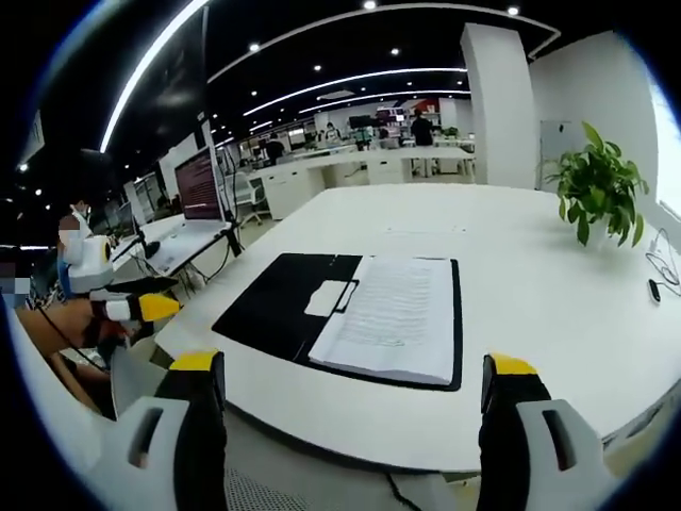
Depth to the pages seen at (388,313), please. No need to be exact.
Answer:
37 cm
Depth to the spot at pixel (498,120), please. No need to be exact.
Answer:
182 cm
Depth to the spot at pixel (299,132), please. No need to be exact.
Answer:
548 cm
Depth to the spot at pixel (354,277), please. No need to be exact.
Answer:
48 cm
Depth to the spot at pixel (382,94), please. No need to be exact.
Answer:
518 cm
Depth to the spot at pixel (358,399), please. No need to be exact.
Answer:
26 cm
